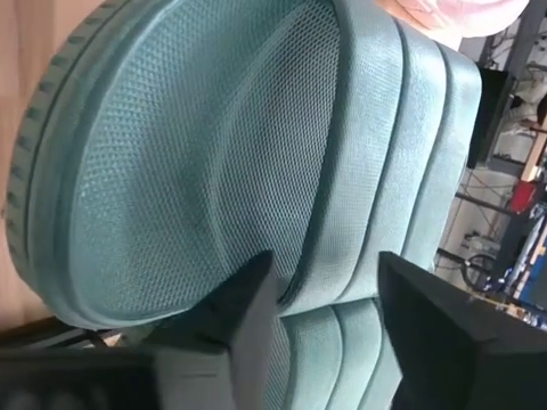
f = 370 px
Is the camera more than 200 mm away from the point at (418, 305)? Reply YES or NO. NO
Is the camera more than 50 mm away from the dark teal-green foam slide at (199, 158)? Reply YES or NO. YES
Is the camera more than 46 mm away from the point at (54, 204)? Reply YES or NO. YES
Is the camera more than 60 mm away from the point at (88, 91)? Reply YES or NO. YES
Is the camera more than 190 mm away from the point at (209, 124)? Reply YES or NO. NO
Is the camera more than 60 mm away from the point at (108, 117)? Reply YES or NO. YES
